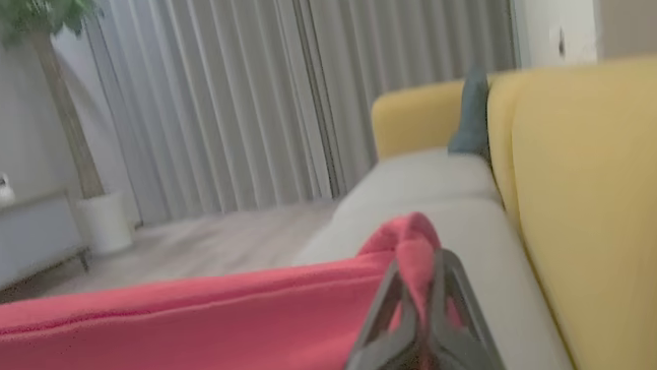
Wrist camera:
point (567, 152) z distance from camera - 61 centimetres
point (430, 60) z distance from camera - 357 centimetres
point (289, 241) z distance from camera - 286 centimetres
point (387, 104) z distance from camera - 282 centimetres
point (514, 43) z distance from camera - 342 centimetres
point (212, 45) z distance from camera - 391 centimetres
